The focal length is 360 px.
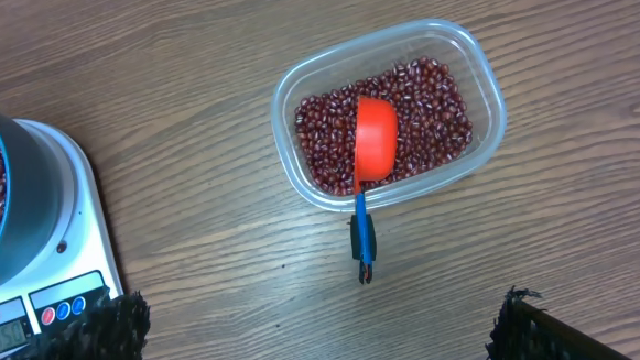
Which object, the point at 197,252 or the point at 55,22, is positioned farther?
the point at 55,22

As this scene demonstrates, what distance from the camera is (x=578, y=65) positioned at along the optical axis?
1.041 feet

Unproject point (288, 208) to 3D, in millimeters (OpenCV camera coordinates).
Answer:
(-29, 26, 322)

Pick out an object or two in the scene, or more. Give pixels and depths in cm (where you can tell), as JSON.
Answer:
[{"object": "orange scoop", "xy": [375, 139], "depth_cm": 24.9}, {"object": "clear tub", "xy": [477, 77]}]

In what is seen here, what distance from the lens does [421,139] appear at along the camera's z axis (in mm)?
293

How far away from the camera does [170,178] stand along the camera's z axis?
33.5 centimetres

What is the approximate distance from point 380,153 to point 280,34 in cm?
17.4

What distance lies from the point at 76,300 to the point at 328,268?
0.22 meters

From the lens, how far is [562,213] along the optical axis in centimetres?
30.2

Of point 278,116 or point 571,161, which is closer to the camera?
point 278,116

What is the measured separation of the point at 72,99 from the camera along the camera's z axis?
355 millimetres

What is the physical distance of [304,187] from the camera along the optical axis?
25.1cm

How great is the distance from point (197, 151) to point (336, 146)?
0.14m

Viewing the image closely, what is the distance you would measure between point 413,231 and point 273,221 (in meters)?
0.12

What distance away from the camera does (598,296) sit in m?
0.29

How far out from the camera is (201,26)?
0.35 meters

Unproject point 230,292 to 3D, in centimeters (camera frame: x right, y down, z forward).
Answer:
(-7.9, 10.0, 31.6)

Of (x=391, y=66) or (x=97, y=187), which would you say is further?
(x=97, y=187)
